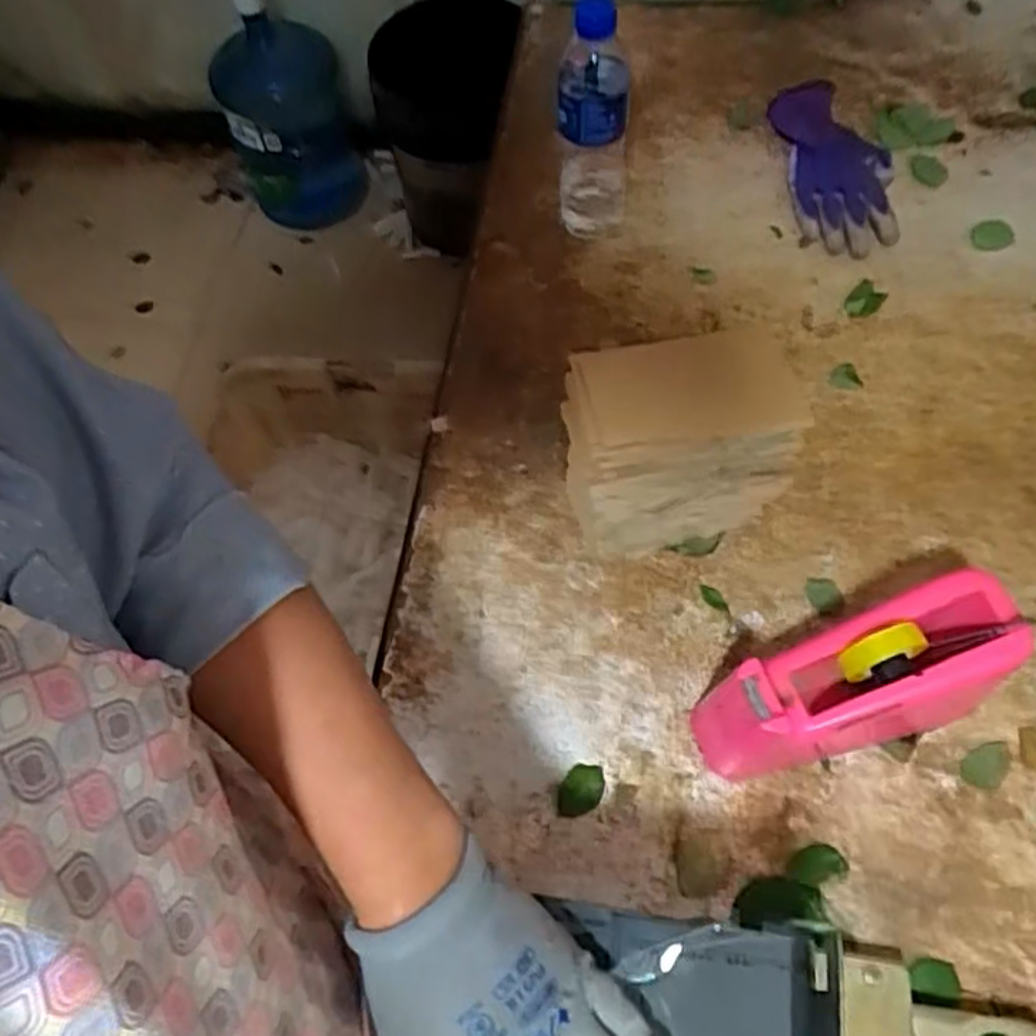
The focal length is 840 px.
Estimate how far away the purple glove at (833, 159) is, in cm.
80.5
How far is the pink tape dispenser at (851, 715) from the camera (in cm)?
56.0
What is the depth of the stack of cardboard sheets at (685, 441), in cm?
61.6
